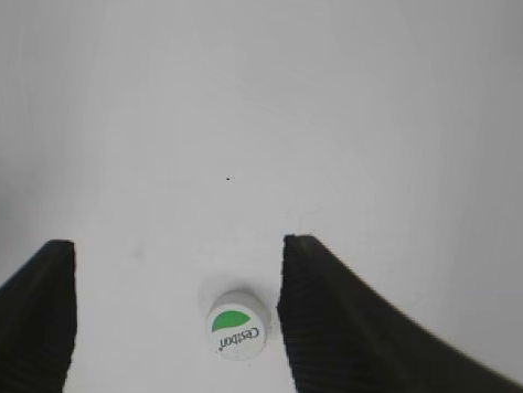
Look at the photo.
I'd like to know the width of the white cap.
28 millimeters

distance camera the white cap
260 millimeters

